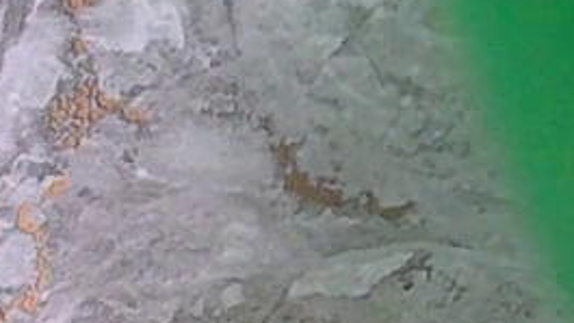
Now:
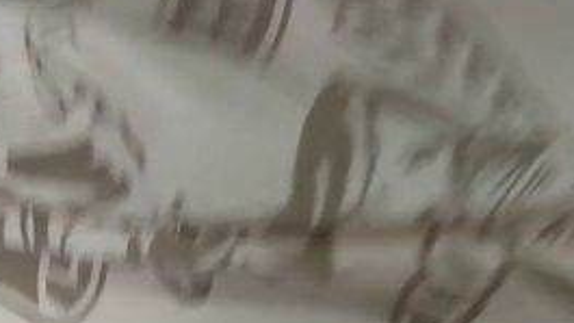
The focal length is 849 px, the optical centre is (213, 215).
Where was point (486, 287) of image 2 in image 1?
out of view
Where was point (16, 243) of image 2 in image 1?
out of view
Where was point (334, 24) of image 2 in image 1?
out of view
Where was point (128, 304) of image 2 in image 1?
out of view
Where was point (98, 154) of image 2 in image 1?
out of view
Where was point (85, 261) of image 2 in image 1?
out of view
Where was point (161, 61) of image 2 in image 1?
out of view
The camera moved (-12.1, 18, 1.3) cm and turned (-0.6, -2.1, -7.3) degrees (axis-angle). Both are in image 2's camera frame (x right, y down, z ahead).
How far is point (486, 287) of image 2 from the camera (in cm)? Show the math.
In image 1: out of view, so can't triangulate
Estimated depth ≈ 12.6 cm
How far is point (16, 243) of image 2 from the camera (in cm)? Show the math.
In image 1: out of view, so can't triangulate
Estimated depth ≈ 13.8 cm
